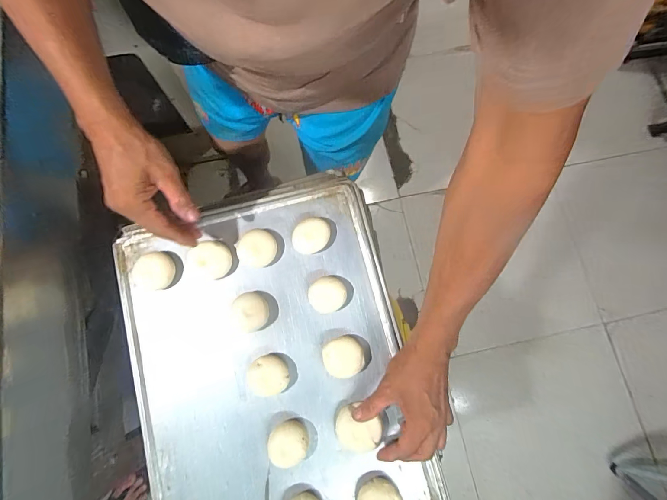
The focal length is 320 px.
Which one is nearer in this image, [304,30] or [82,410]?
[304,30]

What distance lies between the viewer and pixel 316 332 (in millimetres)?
429

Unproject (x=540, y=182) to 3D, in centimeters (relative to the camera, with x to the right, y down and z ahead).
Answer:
(15.6, -5.1, 24.5)

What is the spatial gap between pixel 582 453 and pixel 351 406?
1056 millimetres

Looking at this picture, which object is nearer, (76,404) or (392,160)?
(76,404)

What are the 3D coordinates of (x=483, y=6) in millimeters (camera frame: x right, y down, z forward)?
(82, -133, 178)

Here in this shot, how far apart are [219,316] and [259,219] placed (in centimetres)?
14.1

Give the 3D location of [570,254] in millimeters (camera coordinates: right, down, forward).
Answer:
(861, 18, 1180)

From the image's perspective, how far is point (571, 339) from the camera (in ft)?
3.628

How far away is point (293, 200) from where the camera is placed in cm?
45.9

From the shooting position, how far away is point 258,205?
454mm

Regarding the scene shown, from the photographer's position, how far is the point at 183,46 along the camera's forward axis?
396mm

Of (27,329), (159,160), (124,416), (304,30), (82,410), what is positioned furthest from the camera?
(124,416)

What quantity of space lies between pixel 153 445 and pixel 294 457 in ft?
0.566

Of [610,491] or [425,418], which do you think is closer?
[425,418]

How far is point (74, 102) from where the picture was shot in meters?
0.314

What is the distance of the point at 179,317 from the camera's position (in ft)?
1.399

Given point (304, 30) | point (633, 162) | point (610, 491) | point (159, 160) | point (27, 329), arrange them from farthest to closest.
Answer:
1. point (633, 162)
2. point (610, 491)
3. point (27, 329)
4. point (159, 160)
5. point (304, 30)

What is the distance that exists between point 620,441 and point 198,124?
1.609m

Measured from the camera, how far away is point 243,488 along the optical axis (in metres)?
0.390

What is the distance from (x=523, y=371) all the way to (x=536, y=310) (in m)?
0.220

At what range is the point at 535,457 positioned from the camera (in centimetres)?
102.4

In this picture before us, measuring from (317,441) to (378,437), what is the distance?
7.6cm
